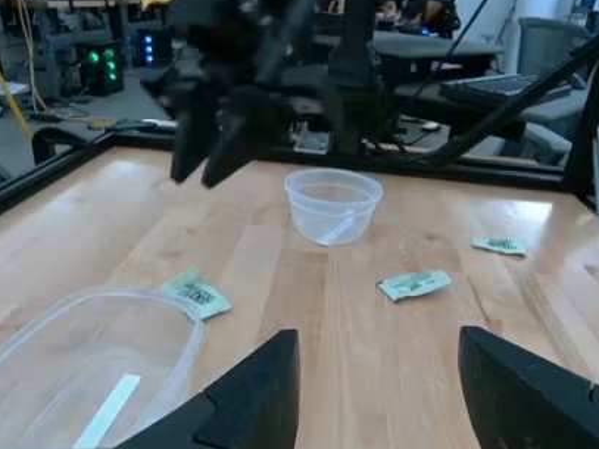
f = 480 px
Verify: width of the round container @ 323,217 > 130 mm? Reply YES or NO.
NO
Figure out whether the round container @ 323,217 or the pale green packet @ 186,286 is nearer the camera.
the pale green packet
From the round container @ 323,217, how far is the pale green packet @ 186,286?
about 6 in
